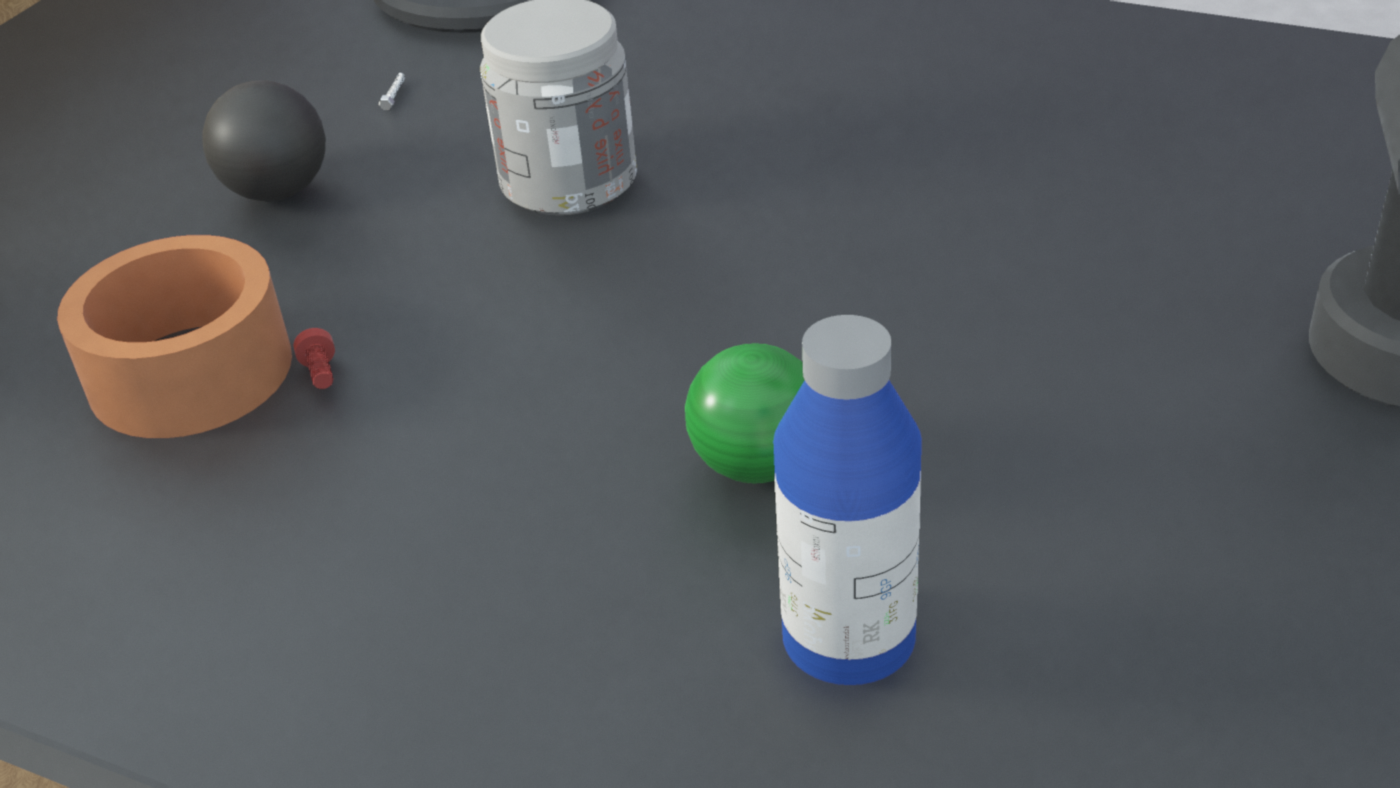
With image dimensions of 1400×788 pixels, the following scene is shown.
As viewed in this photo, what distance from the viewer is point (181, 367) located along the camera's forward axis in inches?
29.06

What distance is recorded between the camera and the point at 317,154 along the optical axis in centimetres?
89.7

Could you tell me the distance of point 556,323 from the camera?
2.661 ft

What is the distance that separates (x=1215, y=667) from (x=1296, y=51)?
1.650 ft

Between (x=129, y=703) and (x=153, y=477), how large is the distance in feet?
0.445

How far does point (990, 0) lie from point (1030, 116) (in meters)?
0.150

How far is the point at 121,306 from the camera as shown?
0.798 meters

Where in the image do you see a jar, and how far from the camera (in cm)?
(558, 106), 83.8 cm

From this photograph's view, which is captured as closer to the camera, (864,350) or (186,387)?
(864,350)

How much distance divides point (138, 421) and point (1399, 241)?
573 millimetres

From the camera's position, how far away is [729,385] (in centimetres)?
67.5

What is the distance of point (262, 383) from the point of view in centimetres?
77.3

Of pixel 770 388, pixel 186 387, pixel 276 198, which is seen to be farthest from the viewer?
pixel 276 198

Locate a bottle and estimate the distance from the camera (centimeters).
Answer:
(848, 508), 56.0 centimeters

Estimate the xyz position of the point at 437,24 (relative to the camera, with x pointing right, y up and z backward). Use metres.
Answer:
(-0.172, 0.242, -1.060)

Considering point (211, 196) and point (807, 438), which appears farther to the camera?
point (211, 196)

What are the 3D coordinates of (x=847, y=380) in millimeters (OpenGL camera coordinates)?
(49, 4, -539)

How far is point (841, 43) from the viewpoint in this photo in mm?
1020

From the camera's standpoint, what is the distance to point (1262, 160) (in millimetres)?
885
